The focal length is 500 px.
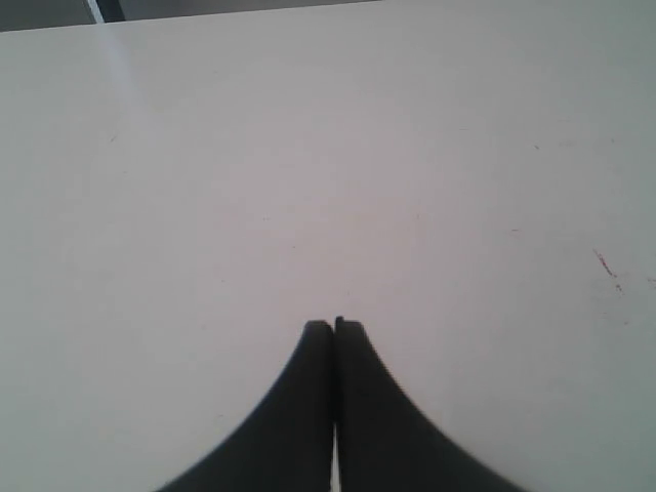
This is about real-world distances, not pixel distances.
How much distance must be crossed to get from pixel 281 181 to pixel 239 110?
136mm

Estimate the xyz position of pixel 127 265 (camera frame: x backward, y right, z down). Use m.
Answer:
(-0.339, -0.132, 0.029)

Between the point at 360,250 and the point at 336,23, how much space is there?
17.27 inches

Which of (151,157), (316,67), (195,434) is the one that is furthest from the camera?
(316,67)

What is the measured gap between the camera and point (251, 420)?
0.246 feet

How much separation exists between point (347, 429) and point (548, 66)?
529 millimetres

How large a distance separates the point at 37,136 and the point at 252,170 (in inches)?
9.07

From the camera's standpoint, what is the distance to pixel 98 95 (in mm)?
548

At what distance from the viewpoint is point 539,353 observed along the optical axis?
265mm

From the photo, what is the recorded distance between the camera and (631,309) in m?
0.28

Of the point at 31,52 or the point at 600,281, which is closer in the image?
the point at 600,281

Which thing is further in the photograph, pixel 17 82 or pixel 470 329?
pixel 17 82

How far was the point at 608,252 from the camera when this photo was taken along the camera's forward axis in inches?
12.40

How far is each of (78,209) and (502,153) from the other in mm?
336

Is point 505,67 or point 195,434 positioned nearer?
point 195,434

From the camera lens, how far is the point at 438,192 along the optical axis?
374mm

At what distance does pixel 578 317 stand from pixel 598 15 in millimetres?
486

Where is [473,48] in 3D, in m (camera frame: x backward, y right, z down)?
(-0.567, 0.164, -0.195)

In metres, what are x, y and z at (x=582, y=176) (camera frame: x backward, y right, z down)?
(-0.375, 0.189, -0.034)

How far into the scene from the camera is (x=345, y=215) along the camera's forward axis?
361mm

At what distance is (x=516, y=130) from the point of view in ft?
1.42

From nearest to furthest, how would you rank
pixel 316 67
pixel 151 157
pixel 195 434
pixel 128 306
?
pixel 195 434 → pixel 128 306 → pixel 151 157 → pixel 316 67

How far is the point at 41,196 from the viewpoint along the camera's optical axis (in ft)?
1.34
